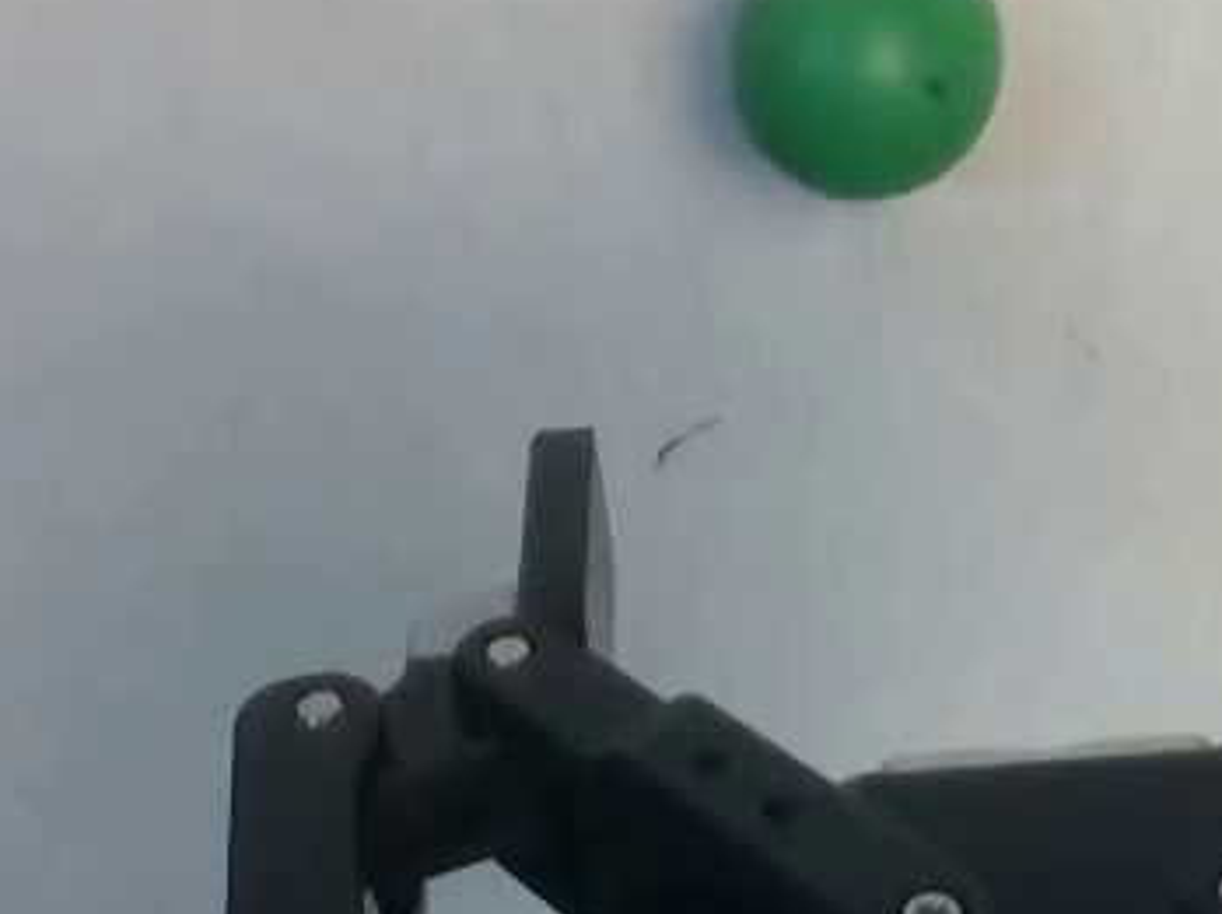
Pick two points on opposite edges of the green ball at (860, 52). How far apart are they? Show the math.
Actual size ≈ 4.3 cm
Edge pixels: (730, 52), (1003, 52)
Size in the image = 1003 − 730 = 273 px
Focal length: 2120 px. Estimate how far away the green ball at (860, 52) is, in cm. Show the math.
Depth = focal length × actual size ÷ size in the image = 2120 × 4.3 ÷ 273 = 33.4 cm
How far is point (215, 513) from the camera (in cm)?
43.1
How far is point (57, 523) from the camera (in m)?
0.435
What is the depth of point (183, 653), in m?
0.454
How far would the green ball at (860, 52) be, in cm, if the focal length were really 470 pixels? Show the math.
Depth = focal length × actual size ÷ size in the image = 470 × 4.3 ÷ 273 = 7.4 cm
